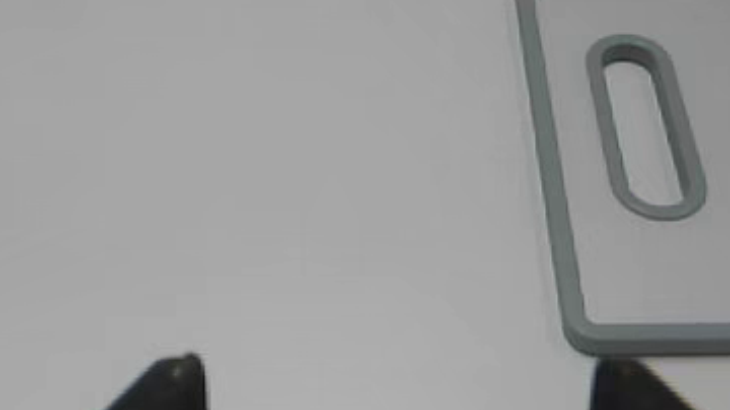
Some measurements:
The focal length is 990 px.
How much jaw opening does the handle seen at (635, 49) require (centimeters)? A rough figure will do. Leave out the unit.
4
